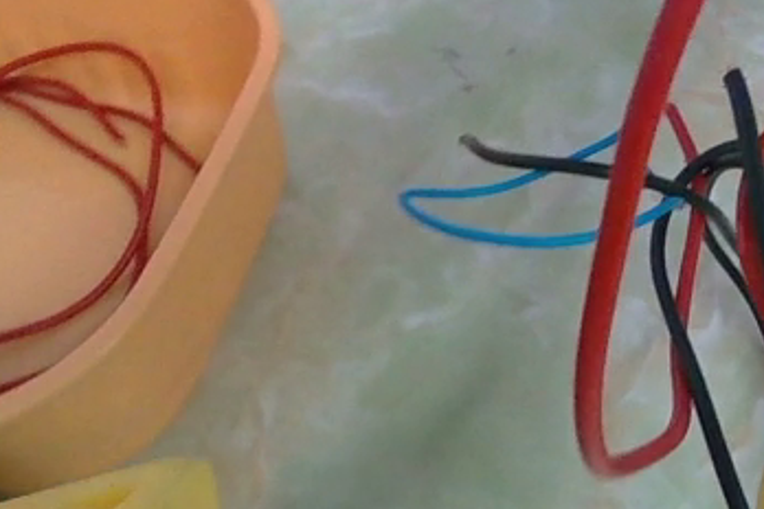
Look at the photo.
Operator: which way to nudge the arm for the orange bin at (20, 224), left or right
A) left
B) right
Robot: A)
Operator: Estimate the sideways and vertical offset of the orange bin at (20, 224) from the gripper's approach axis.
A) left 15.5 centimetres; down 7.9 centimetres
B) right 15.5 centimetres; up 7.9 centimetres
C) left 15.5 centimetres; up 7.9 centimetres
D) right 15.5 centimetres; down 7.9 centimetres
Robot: A)
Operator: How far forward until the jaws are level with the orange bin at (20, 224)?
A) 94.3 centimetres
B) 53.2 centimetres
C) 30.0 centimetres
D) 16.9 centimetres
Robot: D)
